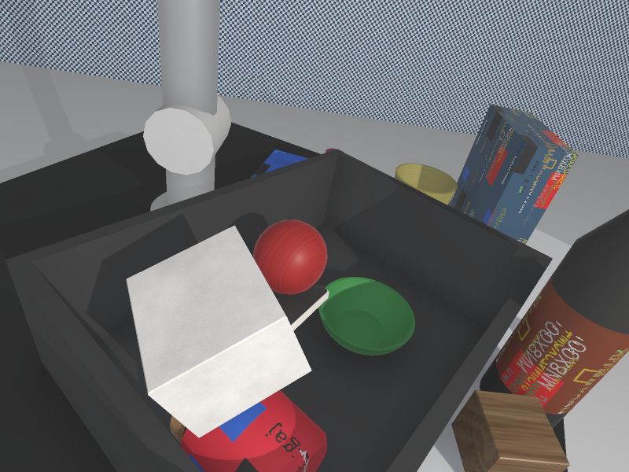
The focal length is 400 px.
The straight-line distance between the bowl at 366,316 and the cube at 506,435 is 7 inches.
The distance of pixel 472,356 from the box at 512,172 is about 11 inches.
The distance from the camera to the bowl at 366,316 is 19 inches.
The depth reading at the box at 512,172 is 19 inches.
